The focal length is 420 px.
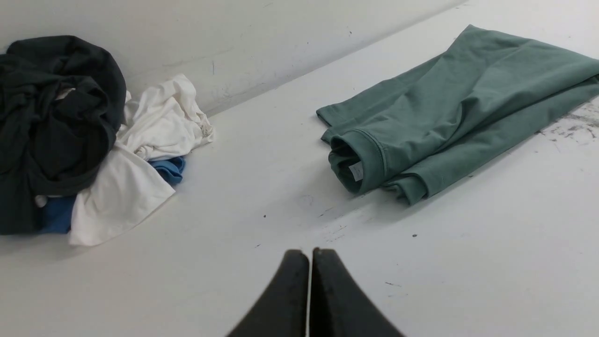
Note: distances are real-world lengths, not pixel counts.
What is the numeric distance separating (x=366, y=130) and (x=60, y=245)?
1.426 feet

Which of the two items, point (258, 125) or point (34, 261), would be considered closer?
point (34, 261)

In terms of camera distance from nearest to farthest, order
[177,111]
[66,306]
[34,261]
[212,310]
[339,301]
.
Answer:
1. [339,301]
2. [212,310]
3. [66,306]
4. [34,261]
5. [177,111]

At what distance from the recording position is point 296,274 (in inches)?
3.85

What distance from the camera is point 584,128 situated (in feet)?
1.575

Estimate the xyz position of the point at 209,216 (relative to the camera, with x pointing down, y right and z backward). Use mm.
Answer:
(54, -116, -537)

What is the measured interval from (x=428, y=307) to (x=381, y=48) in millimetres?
559

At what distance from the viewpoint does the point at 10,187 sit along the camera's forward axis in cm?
56.8

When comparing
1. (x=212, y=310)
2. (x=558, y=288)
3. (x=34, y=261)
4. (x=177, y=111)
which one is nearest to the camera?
(x=558, y=288)

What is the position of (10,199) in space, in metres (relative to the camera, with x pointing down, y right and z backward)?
(0.034, -0.392, -0.571)

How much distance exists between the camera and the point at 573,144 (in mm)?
465

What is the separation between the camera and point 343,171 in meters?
0.479

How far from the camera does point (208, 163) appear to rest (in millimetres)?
636

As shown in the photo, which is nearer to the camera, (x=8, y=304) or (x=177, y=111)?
(x=8, y=304)

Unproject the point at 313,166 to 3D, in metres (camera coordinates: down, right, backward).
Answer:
(-0.010, 0.016, -0.560)

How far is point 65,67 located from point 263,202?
0.368 meters

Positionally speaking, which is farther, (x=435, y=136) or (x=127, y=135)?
(x=127, y=135)

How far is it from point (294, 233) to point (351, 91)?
12.30 inches

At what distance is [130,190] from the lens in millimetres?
566

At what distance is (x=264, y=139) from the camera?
0.647 metres

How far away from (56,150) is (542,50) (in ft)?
2.141

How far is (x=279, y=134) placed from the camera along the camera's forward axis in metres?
0.648

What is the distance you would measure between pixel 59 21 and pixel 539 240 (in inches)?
26.73
